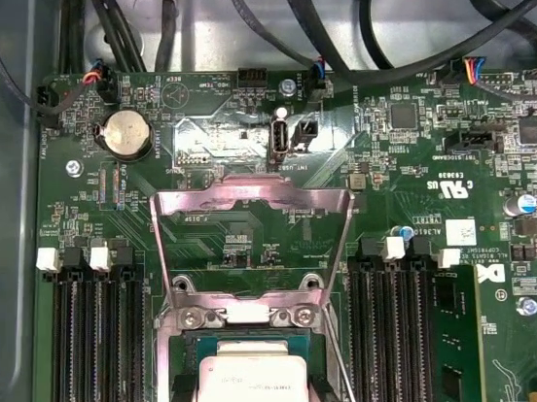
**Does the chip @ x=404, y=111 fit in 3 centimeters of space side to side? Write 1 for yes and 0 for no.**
1

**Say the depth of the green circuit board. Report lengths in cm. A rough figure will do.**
Estimated at 17 centimeters.

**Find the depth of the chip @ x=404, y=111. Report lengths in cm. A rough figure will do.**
The camera is 17 centimeters from the chip @ x=404, y=111.

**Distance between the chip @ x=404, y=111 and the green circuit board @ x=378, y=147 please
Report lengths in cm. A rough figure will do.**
approx 2 centimeters

